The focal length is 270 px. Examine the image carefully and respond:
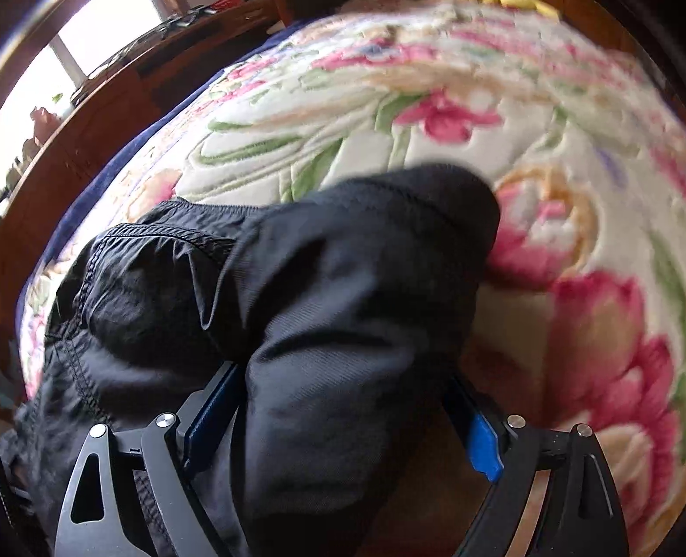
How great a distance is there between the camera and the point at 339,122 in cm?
19.4

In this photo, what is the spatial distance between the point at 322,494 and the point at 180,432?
0.153 ft

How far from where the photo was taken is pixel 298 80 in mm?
278

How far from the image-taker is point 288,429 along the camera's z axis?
0.071m

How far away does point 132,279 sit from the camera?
129 mm

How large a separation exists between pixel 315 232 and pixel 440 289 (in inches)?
1.78

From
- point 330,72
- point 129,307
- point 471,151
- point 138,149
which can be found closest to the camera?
point 129,307

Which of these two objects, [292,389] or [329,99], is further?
[329,99]

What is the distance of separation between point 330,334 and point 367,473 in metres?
0.044

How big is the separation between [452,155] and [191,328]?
0.614ft

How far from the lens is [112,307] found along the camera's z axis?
0.124 metres

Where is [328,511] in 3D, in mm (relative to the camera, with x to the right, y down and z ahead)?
(-4, 69, 58)

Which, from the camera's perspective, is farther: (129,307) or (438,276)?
(129,307)

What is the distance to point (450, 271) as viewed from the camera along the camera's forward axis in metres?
0.084

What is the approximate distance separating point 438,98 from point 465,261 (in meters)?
0.190

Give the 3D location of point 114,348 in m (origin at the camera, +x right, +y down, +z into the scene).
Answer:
(-0.141, 0.041, 0.118)

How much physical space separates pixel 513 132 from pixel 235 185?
21.8 cm

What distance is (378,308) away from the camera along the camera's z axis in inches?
3.10

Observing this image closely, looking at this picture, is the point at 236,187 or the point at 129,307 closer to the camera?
the point at 129,307

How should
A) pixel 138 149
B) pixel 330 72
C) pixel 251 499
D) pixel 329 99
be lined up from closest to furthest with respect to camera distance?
pixel 251 499
pixel 329 99
pixel 330 72
pixel 138 149

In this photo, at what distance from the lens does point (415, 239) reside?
8.5 cm

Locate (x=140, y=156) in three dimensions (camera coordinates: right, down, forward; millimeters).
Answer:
(-342, -214, 327)

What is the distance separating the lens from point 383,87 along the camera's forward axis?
21.4 cm
